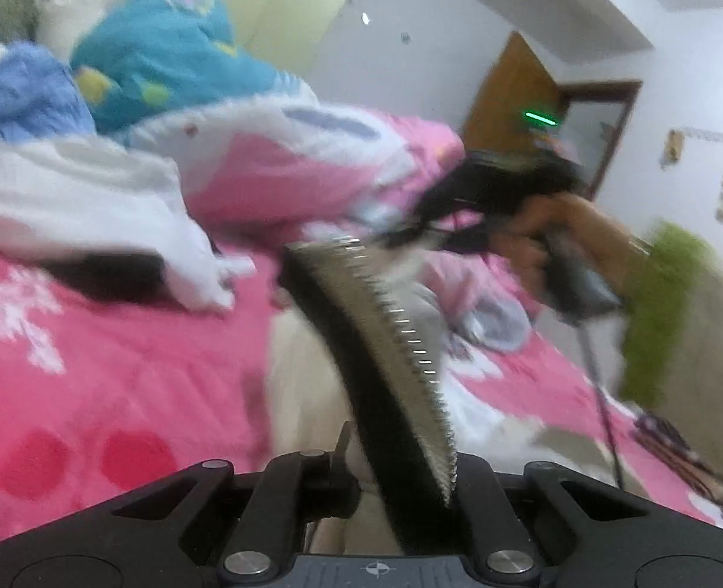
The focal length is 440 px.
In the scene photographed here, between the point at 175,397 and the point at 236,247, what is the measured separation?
0.477 metres

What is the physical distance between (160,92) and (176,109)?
0.044 metres

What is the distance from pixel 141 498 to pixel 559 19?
340.8 centimetres

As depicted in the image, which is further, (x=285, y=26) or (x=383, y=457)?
(x=285, y=26)

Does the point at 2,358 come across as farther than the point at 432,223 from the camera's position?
No

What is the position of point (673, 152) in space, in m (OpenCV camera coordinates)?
(1.451, -0.705, 1.635)

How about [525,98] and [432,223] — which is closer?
[432,223]

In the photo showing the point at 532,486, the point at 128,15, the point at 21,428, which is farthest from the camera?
the point at 128,15

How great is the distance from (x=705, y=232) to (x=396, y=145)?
1.453 metres

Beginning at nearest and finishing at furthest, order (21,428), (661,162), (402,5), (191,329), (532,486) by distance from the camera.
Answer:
(532,486)
(21,428)
(191,329)
(661,162)
(402,5)

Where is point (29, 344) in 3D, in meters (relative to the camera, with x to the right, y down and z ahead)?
(-0.220, 0.028, 0.232)

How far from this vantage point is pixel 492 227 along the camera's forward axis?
349 mm

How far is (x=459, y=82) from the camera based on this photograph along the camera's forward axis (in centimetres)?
254.5

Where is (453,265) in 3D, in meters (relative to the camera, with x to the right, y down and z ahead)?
(0.149, -0.047, 0.713)

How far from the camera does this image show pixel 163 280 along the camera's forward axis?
0.381m

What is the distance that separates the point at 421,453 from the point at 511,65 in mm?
2756

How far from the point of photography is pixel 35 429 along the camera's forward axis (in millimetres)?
170

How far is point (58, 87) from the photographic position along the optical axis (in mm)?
425

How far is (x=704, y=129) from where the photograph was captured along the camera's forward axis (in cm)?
150.5

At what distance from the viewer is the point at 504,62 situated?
2.250m

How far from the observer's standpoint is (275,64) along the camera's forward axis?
6.553ft

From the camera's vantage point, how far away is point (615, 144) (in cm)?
205.8
